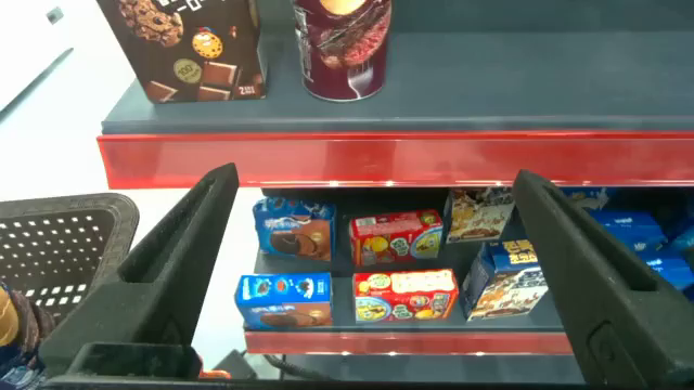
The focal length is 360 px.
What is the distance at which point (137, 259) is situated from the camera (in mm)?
82

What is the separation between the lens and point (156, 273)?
8.1 cm

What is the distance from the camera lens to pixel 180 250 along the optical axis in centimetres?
8.5

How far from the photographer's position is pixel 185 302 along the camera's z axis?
85mm

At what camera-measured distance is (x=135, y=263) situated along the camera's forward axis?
80 mm

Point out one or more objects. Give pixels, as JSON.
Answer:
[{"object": "black mesh cart basket", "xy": [54, 244]}, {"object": "maroon chip can", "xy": [343, 49]}, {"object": "brown cookie box", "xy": [184, 49]}]

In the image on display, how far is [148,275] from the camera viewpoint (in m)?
0.081

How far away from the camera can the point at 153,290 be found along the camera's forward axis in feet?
0.241

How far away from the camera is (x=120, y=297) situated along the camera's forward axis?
2.81 inches
